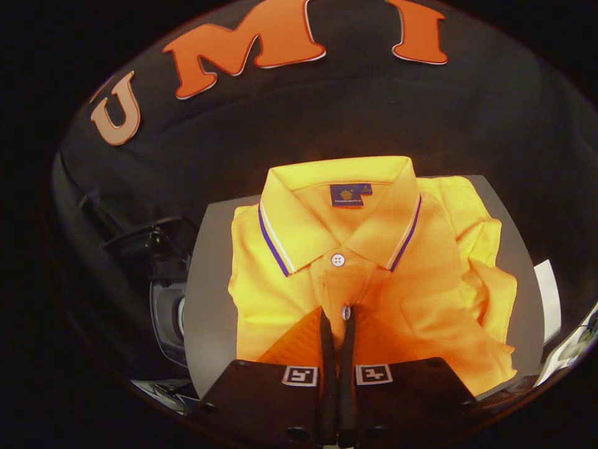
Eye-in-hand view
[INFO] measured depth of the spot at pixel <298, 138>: 20.4 inches
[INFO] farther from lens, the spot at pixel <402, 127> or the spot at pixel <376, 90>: The spot at pixel <402, 127>
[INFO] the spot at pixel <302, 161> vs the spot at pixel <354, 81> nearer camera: The spot at pixel <354, 81>
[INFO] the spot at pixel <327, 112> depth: 17.6 inches
